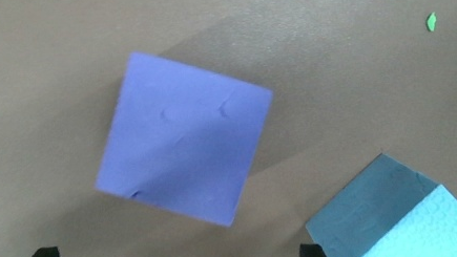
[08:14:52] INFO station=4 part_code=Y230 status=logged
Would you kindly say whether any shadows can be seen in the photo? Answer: Yes, they can.
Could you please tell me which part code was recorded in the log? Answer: The part code recorded was Y230.
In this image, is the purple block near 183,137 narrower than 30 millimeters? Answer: Nope
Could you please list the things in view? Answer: Purple block, blue block, small green piece, dark gripper tips
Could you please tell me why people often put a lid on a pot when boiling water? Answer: A lid keeps heat in, so the water boils sooner.
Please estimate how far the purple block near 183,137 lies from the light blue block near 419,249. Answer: 104 millimeters
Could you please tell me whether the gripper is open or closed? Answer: The gripper is open.
